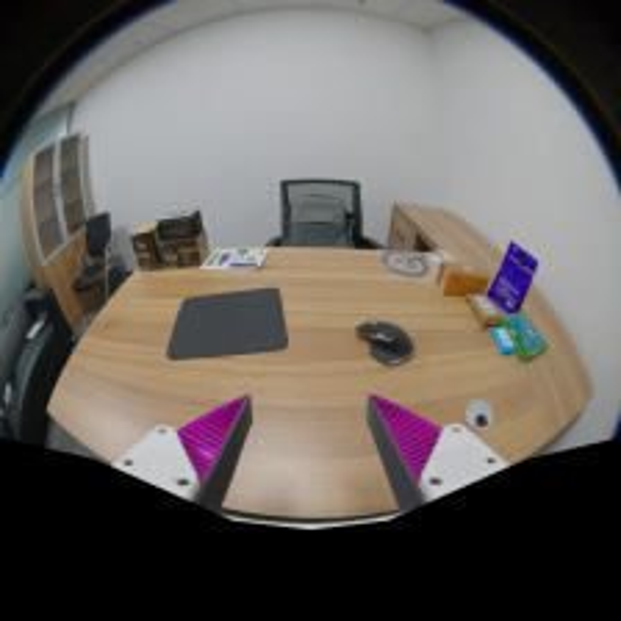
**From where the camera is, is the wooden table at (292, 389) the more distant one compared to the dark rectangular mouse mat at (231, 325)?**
No.

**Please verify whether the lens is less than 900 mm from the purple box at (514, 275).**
Yes.

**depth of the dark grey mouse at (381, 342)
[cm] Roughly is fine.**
Roughly 45 cm.

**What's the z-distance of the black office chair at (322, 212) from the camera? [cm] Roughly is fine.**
It's about 110 cm away.

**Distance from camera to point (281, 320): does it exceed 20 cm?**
Yes.

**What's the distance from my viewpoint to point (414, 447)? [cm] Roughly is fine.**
Approximately 9 cm.

